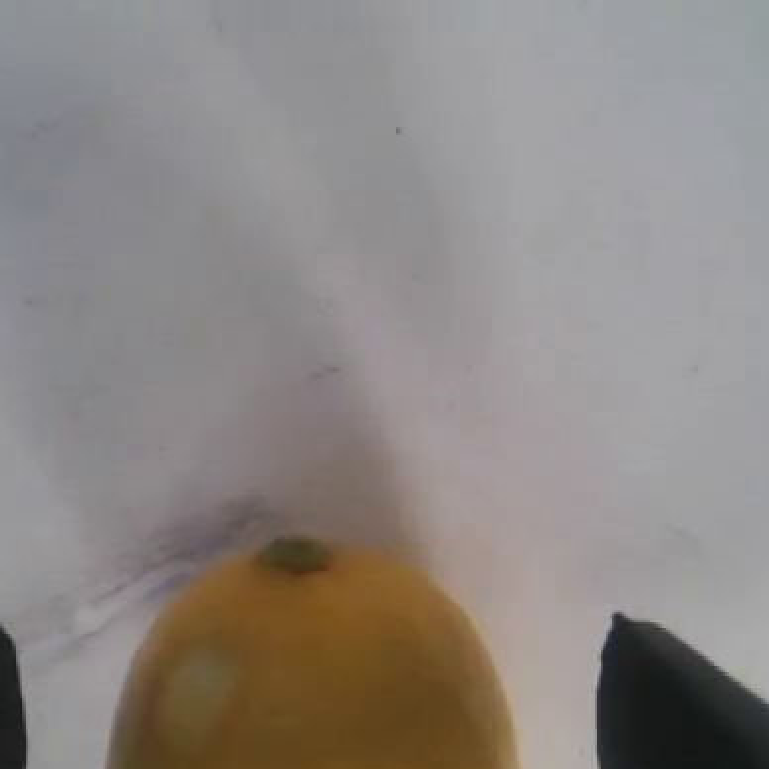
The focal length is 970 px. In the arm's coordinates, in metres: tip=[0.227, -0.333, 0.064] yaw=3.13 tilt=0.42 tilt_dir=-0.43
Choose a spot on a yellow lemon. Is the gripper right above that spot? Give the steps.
Yellow lemon: pixel (314, 754)
Going straight down, the gripper lands at: (311, 692)
Gap right in the picture ≈ 0.005 m
Gap up in the picture ≈ -0.001 m
Picture right, in the arm's axes = (cos(yaw), sin(yaw)) = (cos(3.13), sin(3.13)) = (-1.000, 0.012)
Picture up, in the arm's axes = (-sin(yaw), cos(yaw)) = (-0.012, -1.000)
Move = gap right × picture right + gap up × picture up = 0.005 × (-1.000, 0.012) + (-0.001) × (-0.012, -1.000) = (-0.005, 0.001) m
Target = tip + move = (0.227, -0.333) + (-0.005, 0.001) = (0.222, -0.332) m
Distance to move = √((-0.005)² + 0.001²) = 0.005 m
Lined up (within 0.02 m)? 0.005 < 0.02, so yes
